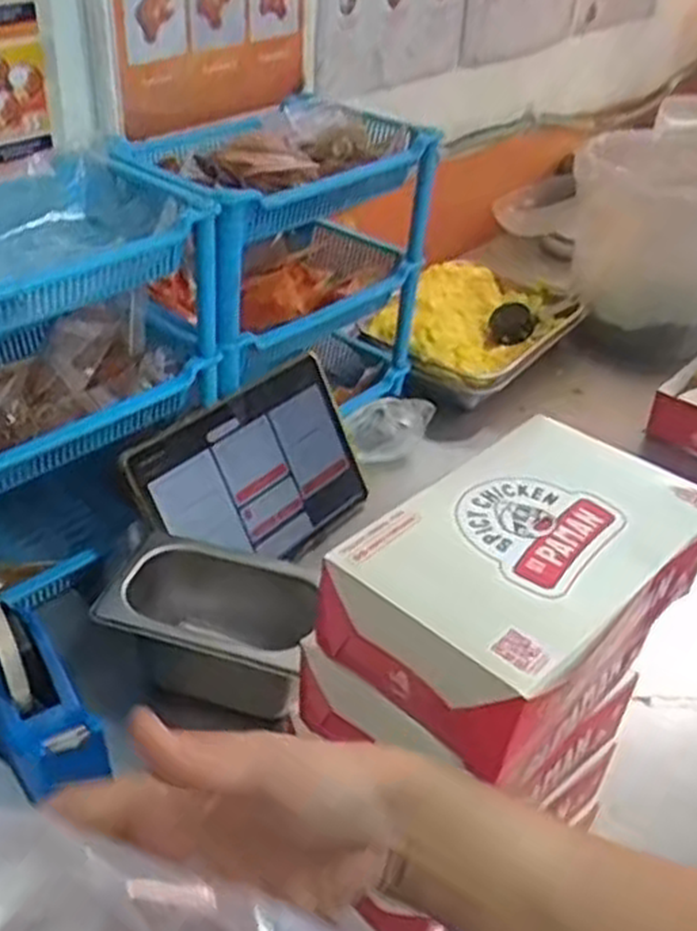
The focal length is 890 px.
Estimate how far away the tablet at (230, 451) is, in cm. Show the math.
Opposite edges: (144, 521), (339, 416)
Actual size ≈ 20.8 cm
Size in pixels = √((339 - 144)² + (521 - 416)²) = 221 px
Distance = focal length × actual size / size in pixels = 890 × 20.8 / 221 = 83.8 cm
